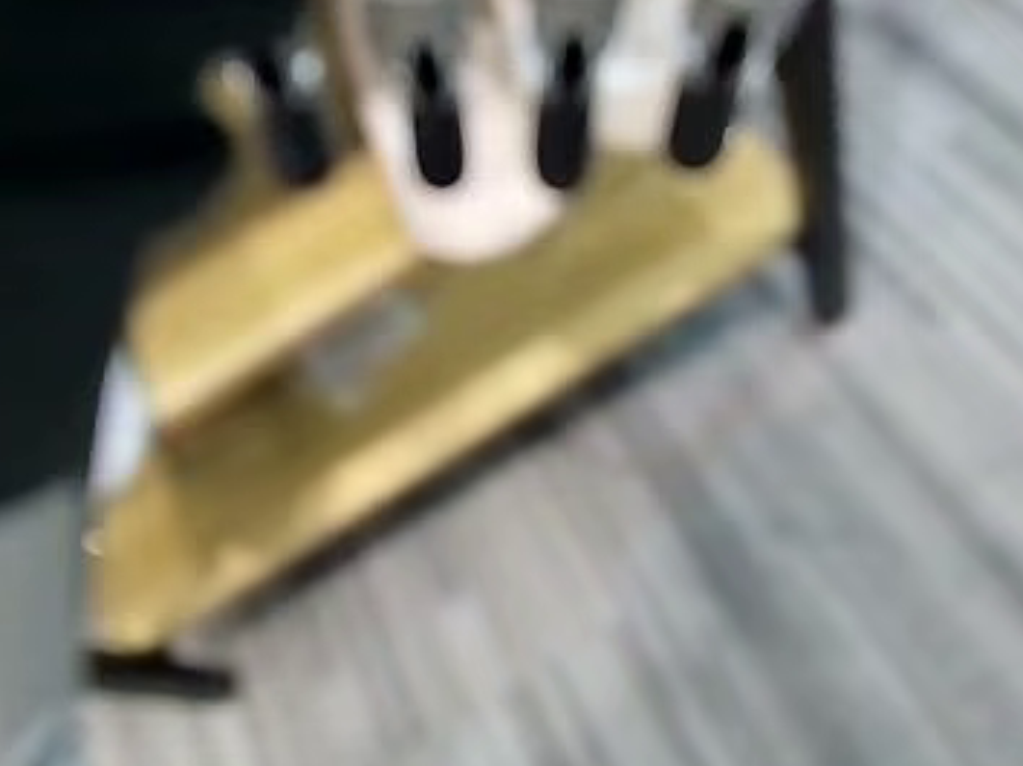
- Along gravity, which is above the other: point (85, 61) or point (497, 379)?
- Point (85, 61).
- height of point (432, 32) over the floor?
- Roughly 0.534 m.
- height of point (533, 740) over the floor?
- Roughly 0.000 m.
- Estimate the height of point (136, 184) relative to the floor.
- Roughly 0.583 m.
